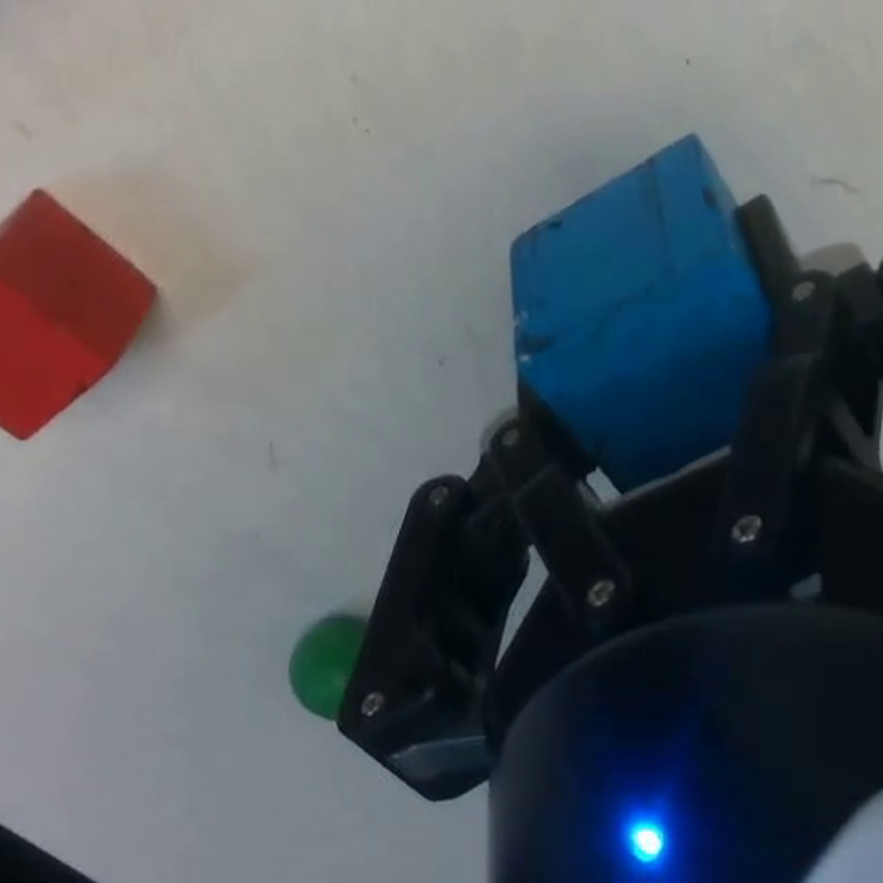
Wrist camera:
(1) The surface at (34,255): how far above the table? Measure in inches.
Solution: 1.2 inches
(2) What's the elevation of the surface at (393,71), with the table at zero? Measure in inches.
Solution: 0.0 inches
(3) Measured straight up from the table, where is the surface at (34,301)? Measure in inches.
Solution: 1.9 inches
